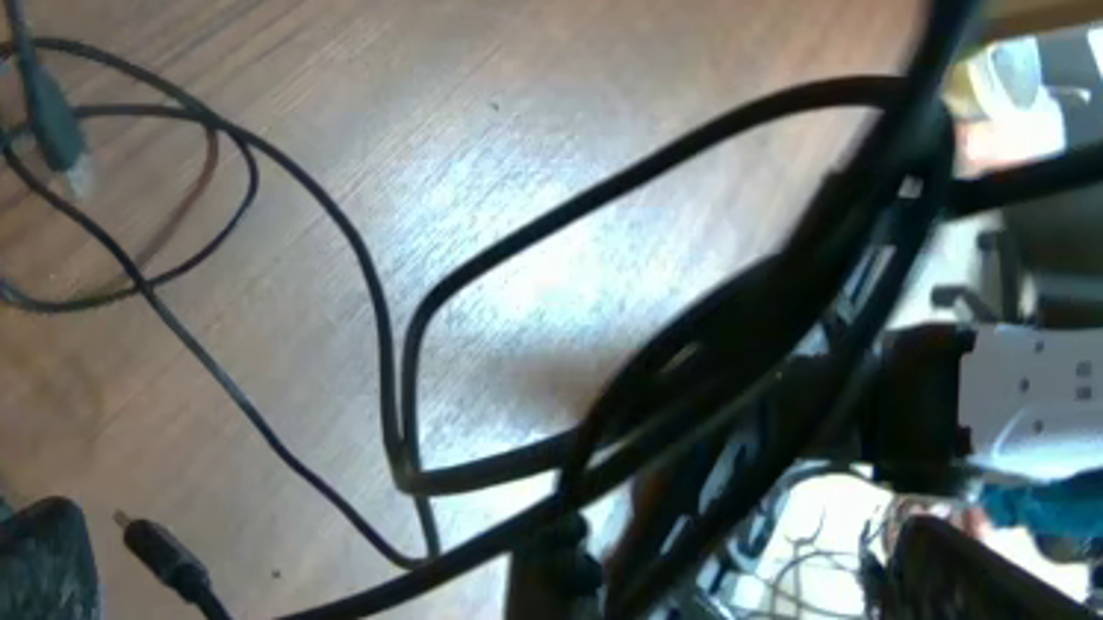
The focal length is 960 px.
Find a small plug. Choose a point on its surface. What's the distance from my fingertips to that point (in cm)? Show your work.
Where the fingertips would meet: pixel (499, 559), depth ~ 9.5 cm
Small plug: pixel (148, 541), depth ~ 34.4 cm
Forward = object depth - fingertip depth = 34.4 - 9.5 = 24.9 cm
Right of the fingertips ~ -12.9 cm
Down from the fingertips ~ 8.2 cm
Distance = sqrt(forward**2 + right**2 + down**2) = sqrt(24.9**2 + (-12.9)**2 + 8.2**2) = 29.2 cm
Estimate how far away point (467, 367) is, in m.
0.455
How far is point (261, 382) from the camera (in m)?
0.385
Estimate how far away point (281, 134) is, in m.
0.402
